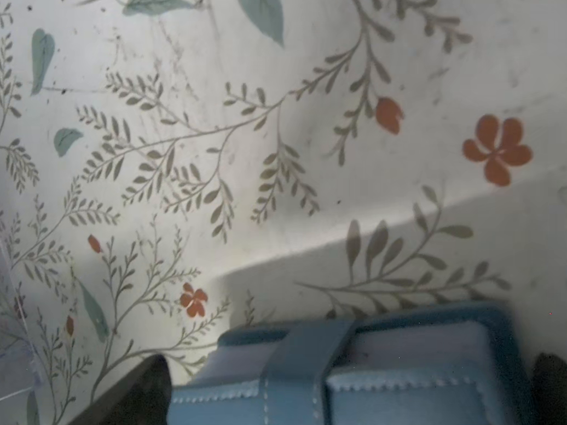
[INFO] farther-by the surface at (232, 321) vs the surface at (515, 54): 2.9 inches.
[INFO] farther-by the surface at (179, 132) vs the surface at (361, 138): 1.7 inches.
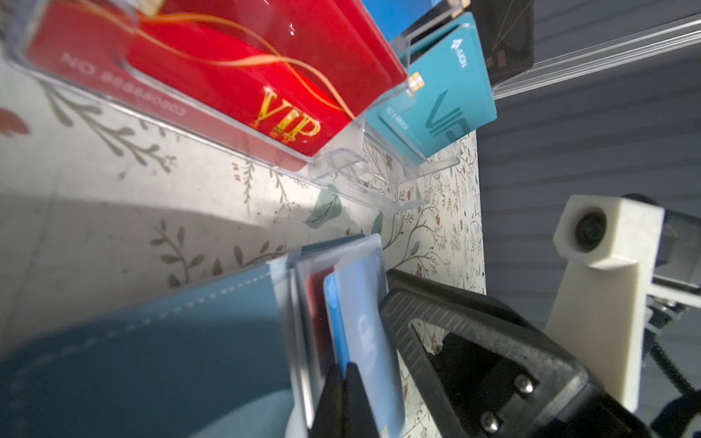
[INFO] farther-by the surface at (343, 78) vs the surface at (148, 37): 1.3 inches.
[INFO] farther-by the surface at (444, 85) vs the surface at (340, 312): 1.4 inches.
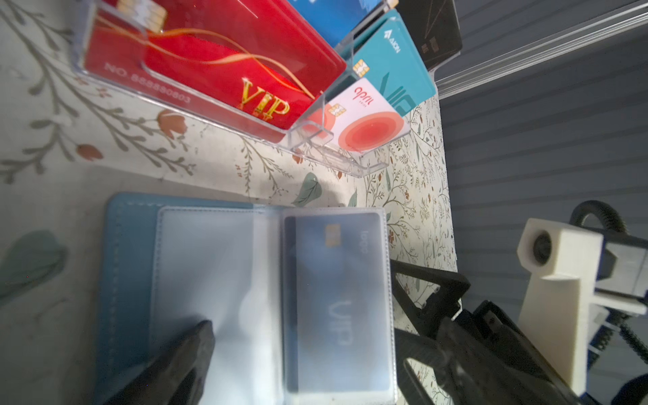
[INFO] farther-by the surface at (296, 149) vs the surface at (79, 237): 3.3 inches.
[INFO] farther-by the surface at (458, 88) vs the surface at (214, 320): 22.2 inches.
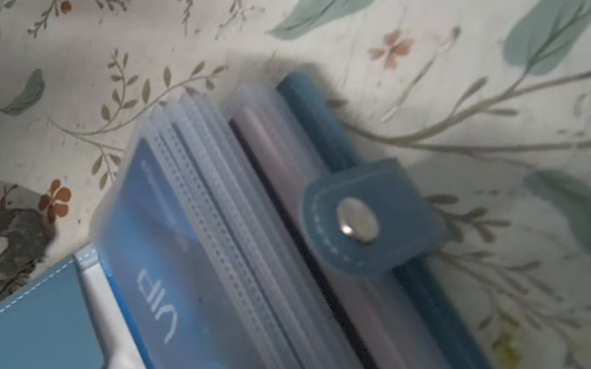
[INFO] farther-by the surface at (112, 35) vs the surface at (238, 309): 3.1 inches.
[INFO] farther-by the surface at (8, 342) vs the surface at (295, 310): 1.6 inches.
